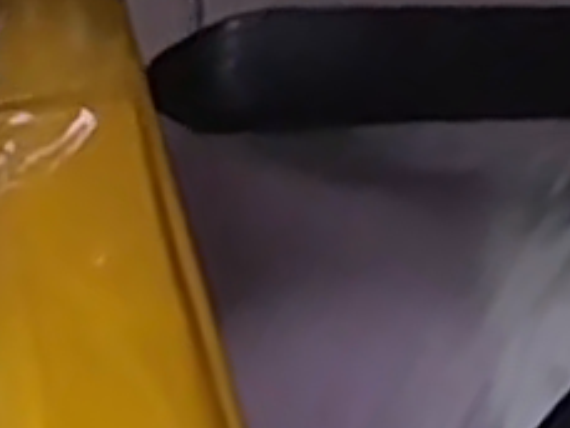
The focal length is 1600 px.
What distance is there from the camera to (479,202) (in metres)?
0.598

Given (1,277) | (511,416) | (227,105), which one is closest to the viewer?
(1,277)

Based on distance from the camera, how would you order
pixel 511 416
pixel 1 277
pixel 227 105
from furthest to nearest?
pixel 227 105 > pixel 511 416 > pixel 1 277

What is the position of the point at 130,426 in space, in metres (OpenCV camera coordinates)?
(-0.037, 0.051, 0.380)

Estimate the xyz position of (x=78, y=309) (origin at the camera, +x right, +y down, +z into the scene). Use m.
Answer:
(-0.050, 0.023, 0.382)

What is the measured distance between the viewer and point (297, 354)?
533 millimetres

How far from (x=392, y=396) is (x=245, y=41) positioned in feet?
0.459

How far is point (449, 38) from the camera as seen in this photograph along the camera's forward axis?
590 millimetres

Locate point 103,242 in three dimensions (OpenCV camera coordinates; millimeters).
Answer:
(-44, 7, 386)

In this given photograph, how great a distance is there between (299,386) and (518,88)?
145mm

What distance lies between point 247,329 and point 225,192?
52mm

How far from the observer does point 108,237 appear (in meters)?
0.387

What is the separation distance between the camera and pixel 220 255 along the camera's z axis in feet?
1.773

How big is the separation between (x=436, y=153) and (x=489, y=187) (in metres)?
0.023

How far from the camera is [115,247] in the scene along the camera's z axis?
0.387 metres

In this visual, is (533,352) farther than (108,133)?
Yes

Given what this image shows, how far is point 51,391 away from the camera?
0.378 m

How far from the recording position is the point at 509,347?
53.7 cm

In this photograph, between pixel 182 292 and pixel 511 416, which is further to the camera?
pixel 511 416

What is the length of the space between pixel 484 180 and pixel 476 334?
0.087 metres

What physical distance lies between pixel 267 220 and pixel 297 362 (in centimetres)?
5.3

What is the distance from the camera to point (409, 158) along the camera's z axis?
0.603 meters
